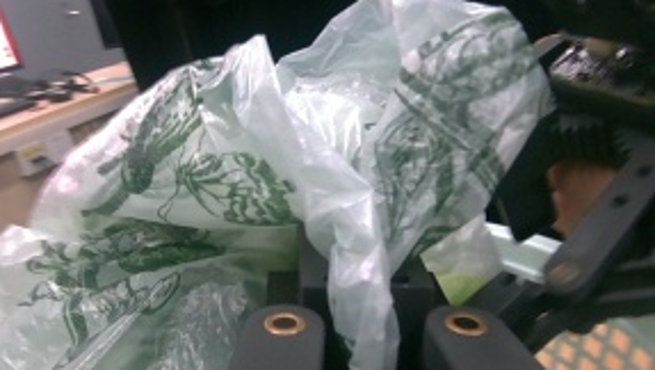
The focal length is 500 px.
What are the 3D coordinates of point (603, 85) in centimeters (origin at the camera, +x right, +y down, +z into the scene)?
(8.2, -2.9, 15.6)

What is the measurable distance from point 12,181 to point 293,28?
0.91 metres

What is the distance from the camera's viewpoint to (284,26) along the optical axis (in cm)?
143.6

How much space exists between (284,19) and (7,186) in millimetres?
914

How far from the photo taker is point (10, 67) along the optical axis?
1627mm

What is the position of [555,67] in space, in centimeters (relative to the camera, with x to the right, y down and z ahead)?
(7.4, -3.8, 17.0)

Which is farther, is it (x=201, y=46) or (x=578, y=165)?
(x=201, y=46)

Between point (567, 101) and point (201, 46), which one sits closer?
point (567, 101)

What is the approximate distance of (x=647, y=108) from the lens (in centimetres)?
14.6

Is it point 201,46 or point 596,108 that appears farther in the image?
point 201,46

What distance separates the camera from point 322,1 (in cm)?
131.9

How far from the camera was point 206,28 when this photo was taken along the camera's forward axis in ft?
4.73

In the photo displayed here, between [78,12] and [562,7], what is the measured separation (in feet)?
8.87

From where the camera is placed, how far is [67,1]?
234.3cm

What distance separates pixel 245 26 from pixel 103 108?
0.53 m

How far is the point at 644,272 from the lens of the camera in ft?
0.43

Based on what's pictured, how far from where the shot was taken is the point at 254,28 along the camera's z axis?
150.2 cm

